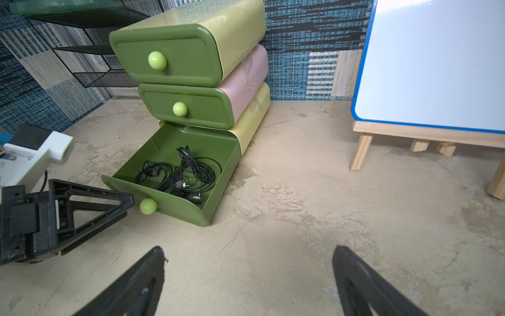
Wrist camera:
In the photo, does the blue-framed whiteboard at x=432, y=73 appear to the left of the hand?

no

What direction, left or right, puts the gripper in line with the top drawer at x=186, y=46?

left

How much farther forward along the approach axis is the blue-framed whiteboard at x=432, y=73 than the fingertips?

19.1 centimeters

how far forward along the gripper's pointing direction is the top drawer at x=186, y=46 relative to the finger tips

21.3 centimeters

